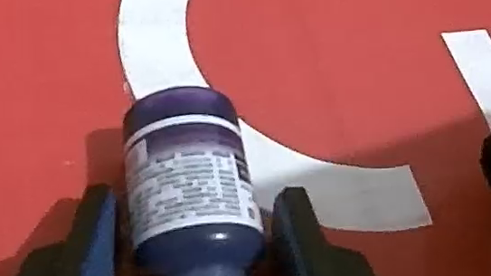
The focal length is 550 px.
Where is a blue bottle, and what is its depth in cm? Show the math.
Position in the image: (195, 225)
Endpoints: (131, 235), (261, 217)
Size in the image = sqrt((261 - 131)^2 + (235 - 217)^2) = 131 px
Real size: about 2.6 cm
Distance from the camera = focal length * real size / size in the image = 550 * 2.6 / 131 = 10.9 cm
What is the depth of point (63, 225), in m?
0.126
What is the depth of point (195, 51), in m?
0.164
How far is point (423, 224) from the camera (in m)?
0.135
